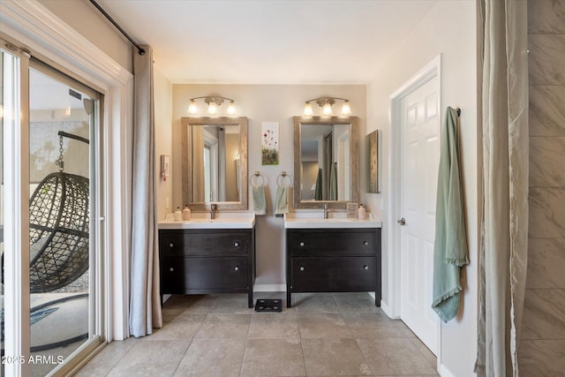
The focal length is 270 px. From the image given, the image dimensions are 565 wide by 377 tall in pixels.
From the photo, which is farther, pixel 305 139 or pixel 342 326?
pixel 305 139

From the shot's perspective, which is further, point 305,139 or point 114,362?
point 305,139

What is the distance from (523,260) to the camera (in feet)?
4.14

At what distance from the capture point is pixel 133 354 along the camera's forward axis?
79.4 inches

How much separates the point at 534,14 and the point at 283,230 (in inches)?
104

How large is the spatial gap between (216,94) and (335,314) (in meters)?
2.76

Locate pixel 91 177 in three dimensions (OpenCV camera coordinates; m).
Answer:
(-1.46, -0.09, 2.06)

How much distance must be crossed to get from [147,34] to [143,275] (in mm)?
1961

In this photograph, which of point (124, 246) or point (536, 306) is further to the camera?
point (124, 246)

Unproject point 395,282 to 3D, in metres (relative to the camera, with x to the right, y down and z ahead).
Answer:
(1.08, 0.90, 2.58)

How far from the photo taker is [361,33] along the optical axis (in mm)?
2172

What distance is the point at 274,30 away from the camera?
2105 mm

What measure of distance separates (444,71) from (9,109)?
2493 millimetres

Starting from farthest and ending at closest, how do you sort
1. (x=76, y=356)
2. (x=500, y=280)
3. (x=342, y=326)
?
(x=342, y=326) → (x=76, y=356) → (x=500, y=280)

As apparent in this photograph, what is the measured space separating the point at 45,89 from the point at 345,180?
9.03ft

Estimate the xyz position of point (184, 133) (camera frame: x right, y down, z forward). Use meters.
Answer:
(-1.16, -0.64, 3.16)

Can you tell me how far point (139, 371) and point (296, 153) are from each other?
2.42 metres

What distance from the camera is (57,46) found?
1.54 meters

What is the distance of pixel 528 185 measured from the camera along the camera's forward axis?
4.24 ft

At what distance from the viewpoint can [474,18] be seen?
1445mm

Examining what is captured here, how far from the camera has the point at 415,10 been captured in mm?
1863

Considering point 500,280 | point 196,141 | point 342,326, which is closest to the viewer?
point 500,280

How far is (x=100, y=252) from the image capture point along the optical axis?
82.7 inches
